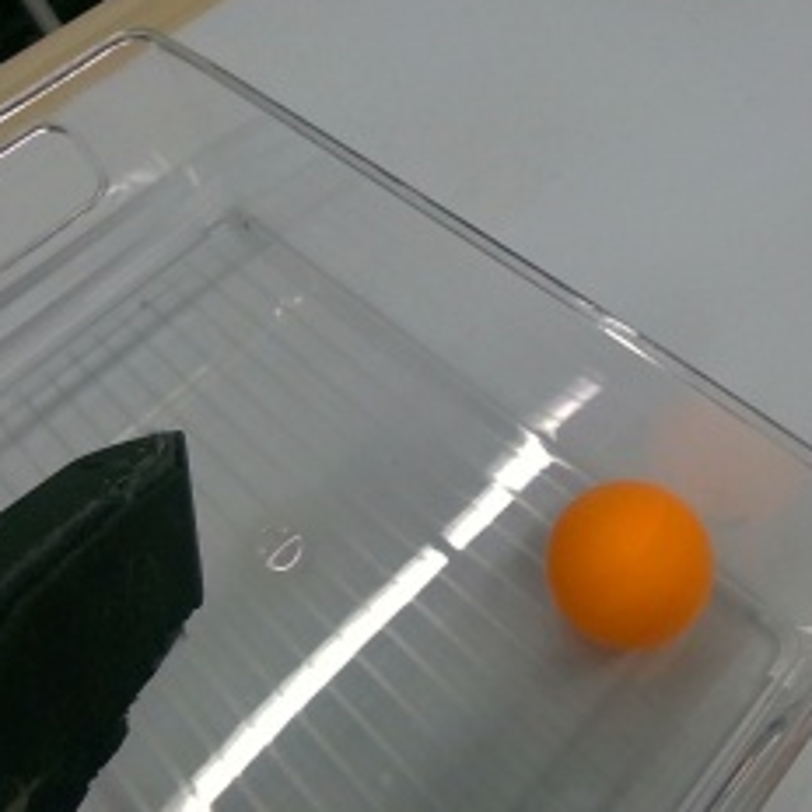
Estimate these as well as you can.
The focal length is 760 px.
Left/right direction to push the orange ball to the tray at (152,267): left.
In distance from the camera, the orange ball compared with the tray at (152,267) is closer.
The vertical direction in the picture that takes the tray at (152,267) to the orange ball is down.
